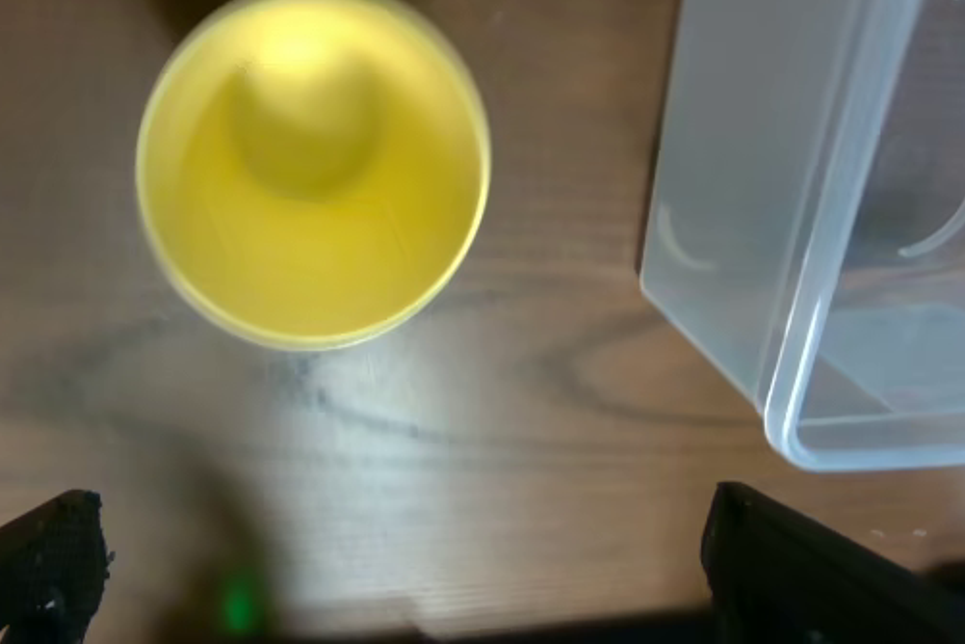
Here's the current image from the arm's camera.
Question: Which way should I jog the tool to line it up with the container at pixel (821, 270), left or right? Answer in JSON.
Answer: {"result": "right"}

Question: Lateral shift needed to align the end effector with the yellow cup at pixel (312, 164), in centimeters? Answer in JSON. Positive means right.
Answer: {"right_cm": -2.6}

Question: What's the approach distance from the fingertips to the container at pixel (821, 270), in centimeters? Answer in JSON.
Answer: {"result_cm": 7.3}

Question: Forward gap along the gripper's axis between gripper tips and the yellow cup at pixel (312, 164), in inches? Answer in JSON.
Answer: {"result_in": 5.4}

